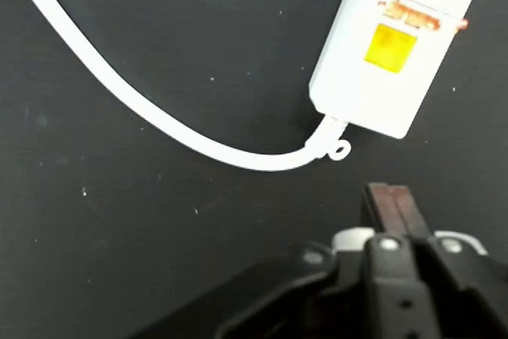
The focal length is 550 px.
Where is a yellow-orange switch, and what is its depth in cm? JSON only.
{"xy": [391, 46], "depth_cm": 25.8}
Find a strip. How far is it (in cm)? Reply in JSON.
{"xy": [363, 64], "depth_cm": 26.1}
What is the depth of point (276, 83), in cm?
30.0
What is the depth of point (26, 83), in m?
0.29
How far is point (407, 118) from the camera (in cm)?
27.2
